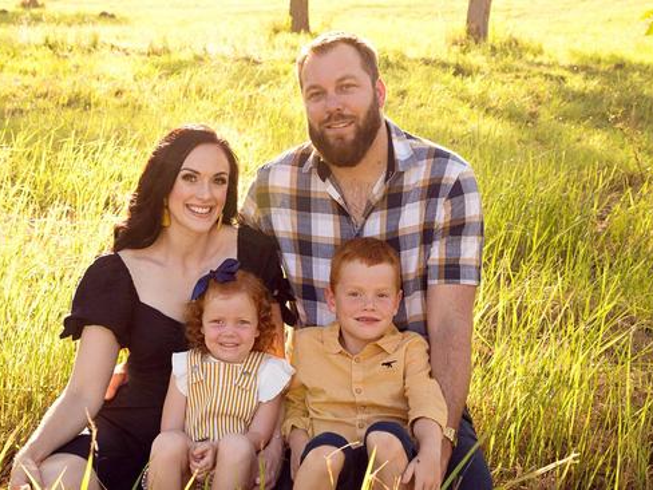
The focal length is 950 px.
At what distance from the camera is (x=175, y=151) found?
350 cm

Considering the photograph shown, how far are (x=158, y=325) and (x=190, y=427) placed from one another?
44cm

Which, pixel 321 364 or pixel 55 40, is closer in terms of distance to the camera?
pixel 321 364

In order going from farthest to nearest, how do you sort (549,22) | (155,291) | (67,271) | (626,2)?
(626,2)
(549,22)
(67,271)
(155,291)

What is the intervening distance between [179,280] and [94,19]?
19400mm

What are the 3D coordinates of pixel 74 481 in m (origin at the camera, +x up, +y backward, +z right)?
(-0.78, -3.12, -0.83)

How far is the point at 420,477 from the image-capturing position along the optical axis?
2.97 meters

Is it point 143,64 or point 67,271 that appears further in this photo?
point 143,64

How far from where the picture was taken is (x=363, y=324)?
326cm

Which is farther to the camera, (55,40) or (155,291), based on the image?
(55,40)

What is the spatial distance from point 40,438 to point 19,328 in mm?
747

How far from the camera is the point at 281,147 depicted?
7.38 metres

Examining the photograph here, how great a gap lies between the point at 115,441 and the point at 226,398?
478mm

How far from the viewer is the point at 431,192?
11.9 ft

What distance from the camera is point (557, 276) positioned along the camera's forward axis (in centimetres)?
523

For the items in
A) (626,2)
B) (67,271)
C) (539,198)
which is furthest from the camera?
(626,2)

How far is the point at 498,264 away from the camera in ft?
17.6

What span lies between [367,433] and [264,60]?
10.7 m

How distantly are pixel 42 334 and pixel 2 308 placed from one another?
204 mm

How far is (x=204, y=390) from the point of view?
3257mm

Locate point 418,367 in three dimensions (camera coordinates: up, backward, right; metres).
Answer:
(-0.42, -3.30, 0.32)

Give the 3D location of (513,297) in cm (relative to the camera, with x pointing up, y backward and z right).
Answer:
(-25, -463, 90)

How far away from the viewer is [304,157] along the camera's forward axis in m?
3.81
